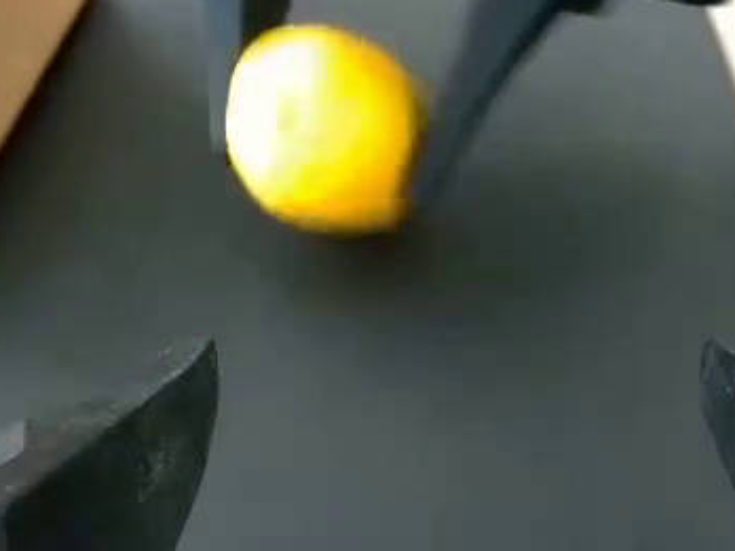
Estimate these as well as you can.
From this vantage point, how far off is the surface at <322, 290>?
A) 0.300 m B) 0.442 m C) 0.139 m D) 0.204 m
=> D) 0.204 m
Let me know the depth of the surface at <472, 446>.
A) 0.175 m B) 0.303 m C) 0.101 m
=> A) 0.175 m
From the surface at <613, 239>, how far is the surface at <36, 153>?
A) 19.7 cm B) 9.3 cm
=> A) 19.7 cm
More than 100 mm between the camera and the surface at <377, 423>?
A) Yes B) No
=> A) Yes
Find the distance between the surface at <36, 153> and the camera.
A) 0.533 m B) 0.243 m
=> B) 0.243 m
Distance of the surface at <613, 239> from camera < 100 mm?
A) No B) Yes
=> A) No
